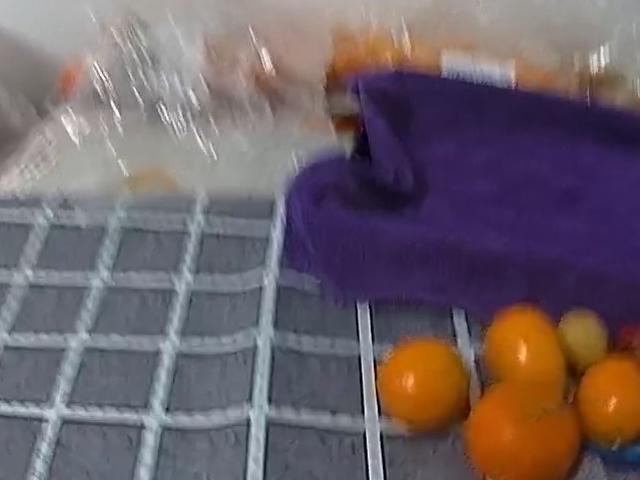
Query: width of the smooth orange fruit at (423, 384)? Use metres.
Result: 0.034 m
Query: I want to know how far the purple towel is from the camera. Use metres.
Result: 0.345 m
Query: distance camera the smooth orange fruit at (423, 384)
Use metres.
Result: 0.219 m
